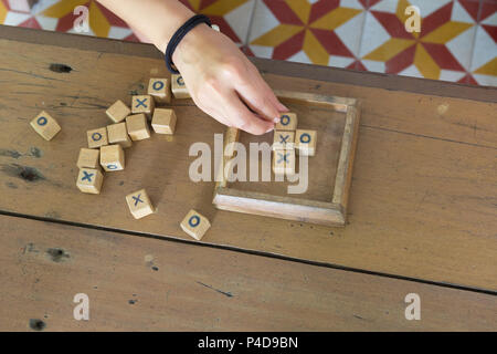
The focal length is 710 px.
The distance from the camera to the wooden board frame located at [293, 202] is 30 inches.
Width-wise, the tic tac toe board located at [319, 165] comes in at 6 inches.
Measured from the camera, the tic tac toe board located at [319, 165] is 31 inches away.
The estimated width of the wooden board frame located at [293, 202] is 6 inches.
